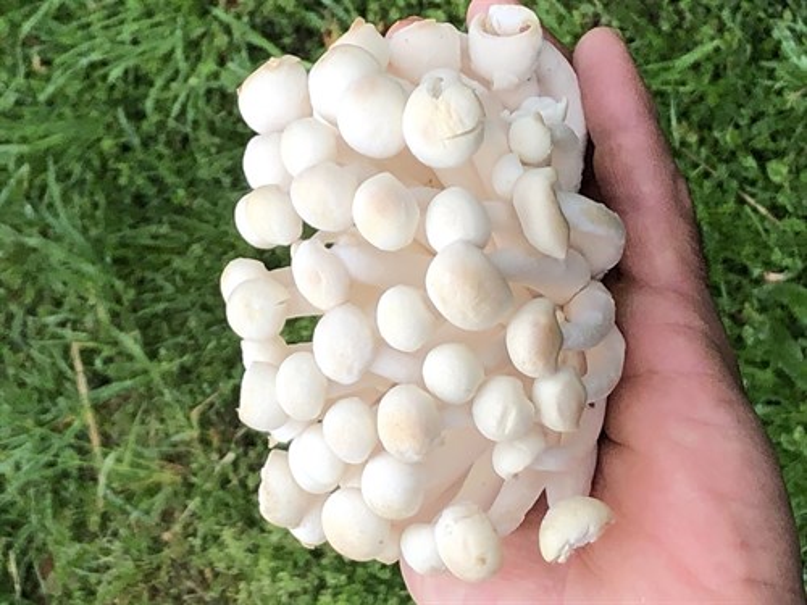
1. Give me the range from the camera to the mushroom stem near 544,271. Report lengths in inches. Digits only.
17.6
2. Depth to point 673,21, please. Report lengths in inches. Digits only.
24.5
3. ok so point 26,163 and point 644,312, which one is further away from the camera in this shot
point 26,163
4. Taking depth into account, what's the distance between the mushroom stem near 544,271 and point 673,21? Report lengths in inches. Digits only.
8.0
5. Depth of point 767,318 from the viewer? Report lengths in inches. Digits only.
24.1
